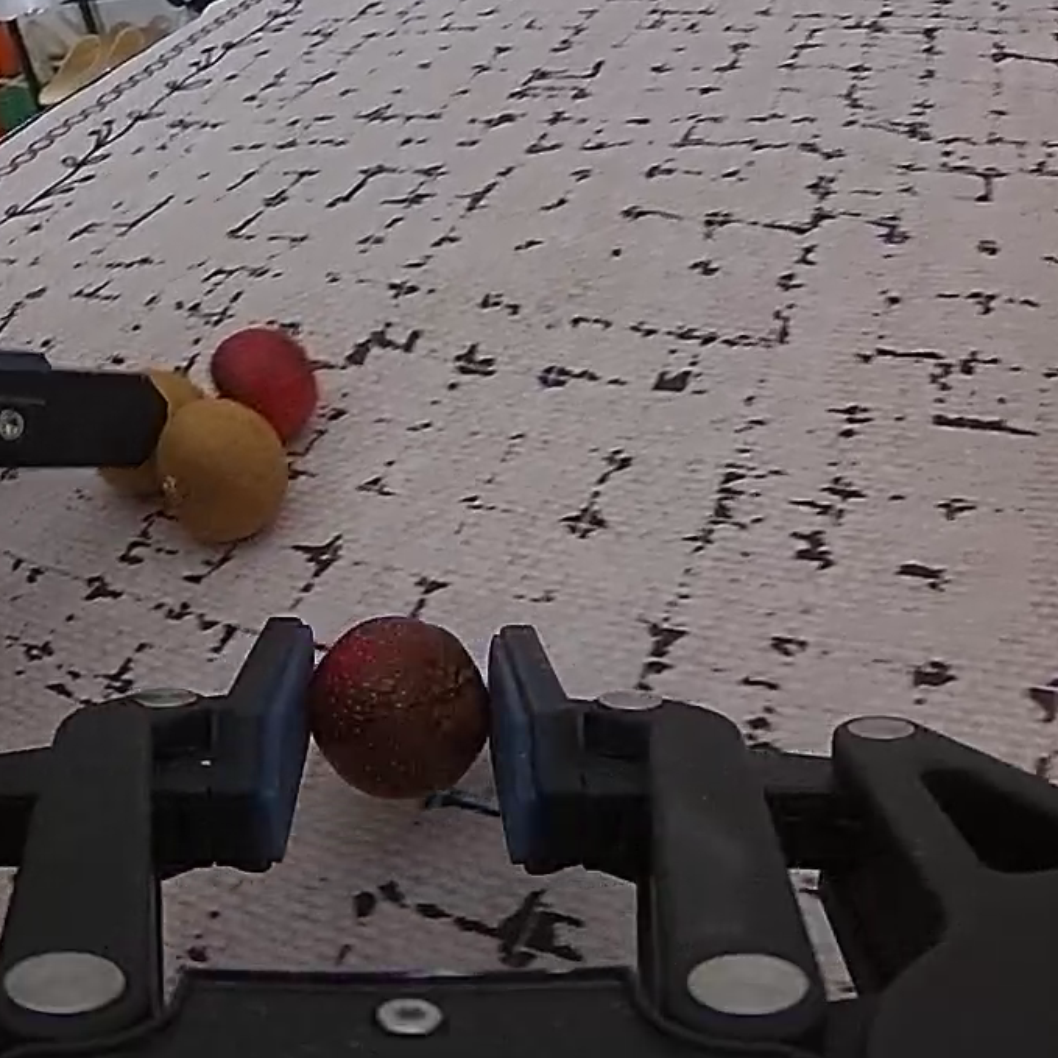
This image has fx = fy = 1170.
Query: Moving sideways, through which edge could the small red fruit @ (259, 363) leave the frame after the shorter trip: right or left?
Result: left
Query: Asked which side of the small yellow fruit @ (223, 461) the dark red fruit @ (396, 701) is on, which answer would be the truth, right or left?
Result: right
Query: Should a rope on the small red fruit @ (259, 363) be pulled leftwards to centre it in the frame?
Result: no
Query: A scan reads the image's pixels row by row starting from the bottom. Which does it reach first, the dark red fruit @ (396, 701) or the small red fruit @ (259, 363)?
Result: the dark red fruit
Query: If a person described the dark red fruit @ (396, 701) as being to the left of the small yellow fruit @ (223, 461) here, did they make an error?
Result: yes
